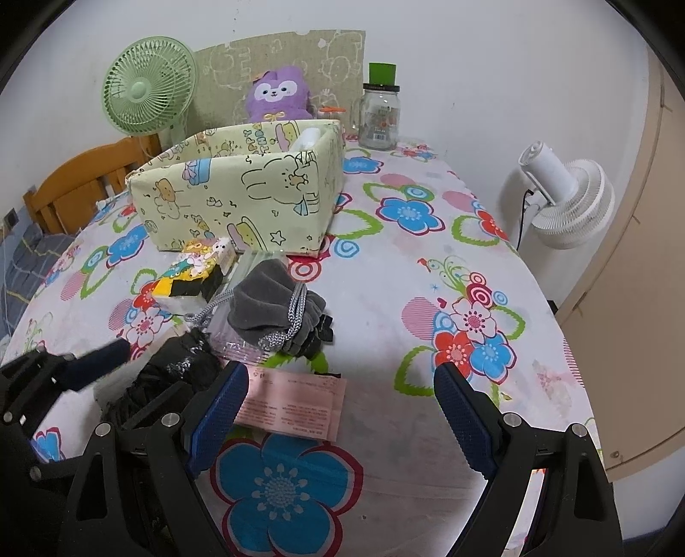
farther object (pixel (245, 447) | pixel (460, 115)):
pixel (460, 115)
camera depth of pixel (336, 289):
208 millimeters
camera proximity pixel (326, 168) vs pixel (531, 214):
pixel (326, 168)
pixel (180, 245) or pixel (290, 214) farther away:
pixel (180, 245)
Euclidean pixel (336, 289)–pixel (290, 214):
70 millimeters
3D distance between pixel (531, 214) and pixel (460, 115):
308 millimeters
